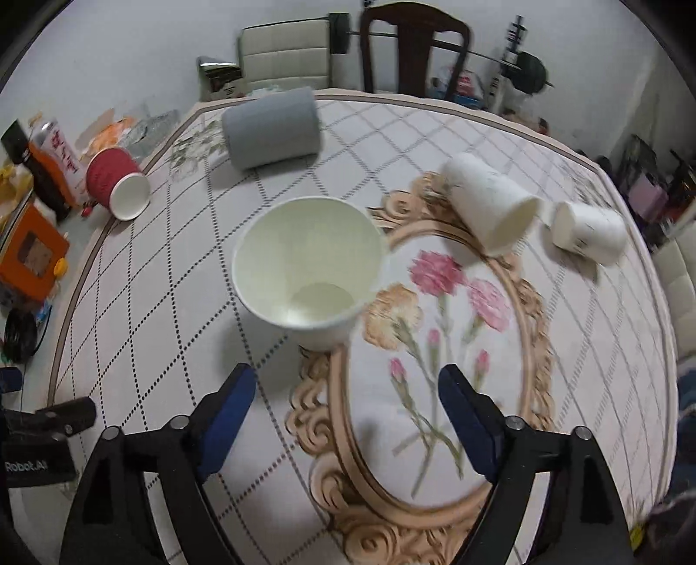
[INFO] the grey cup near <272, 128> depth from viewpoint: 22.8 centimeters.
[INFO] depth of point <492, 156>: 30.5 centimeters.
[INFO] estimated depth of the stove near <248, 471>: No stove visible.
